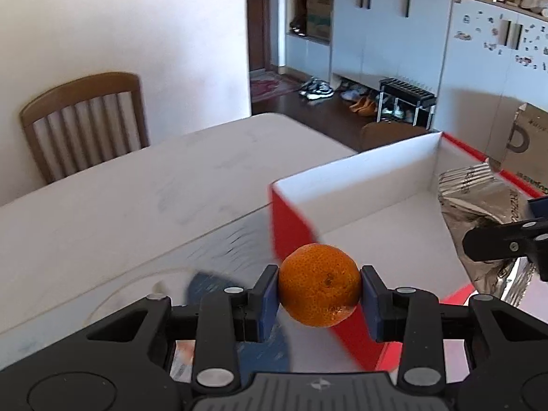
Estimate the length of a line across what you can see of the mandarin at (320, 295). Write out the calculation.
Actual size ≈ 3.1 cm
Edges: (320, 244), (320, 327)
Apparent size = 327 − 244 = 83 px
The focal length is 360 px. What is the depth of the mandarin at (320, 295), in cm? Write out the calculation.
Distance from the camera = focal length × actual size ÷ apparent size = 360 × 3.1 ÷ 83 = 13.4 cm
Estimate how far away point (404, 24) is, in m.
1.896
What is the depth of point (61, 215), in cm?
42.2
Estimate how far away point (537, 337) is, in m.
0.070
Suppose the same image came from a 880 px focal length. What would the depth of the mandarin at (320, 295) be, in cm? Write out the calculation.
Distance from the camera = focal length × actual size ÷ apparent size = 880 × 3.1 ÷ 83 = 32.9 cm
